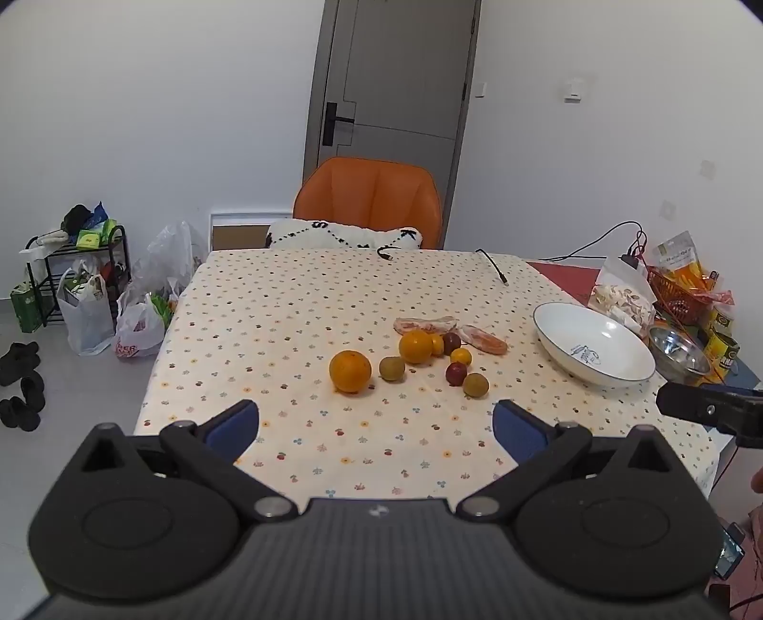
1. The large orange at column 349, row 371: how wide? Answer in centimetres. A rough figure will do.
About 4 centimetres
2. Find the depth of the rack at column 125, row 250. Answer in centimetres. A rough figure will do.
About 156 centimetres
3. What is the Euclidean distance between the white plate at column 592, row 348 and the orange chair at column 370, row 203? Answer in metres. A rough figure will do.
About 0.87 metres
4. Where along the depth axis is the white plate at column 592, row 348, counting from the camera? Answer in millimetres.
About 472 millimetres
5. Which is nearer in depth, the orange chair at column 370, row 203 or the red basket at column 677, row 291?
The red basket
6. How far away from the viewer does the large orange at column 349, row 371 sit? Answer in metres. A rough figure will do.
About 0.33 metres
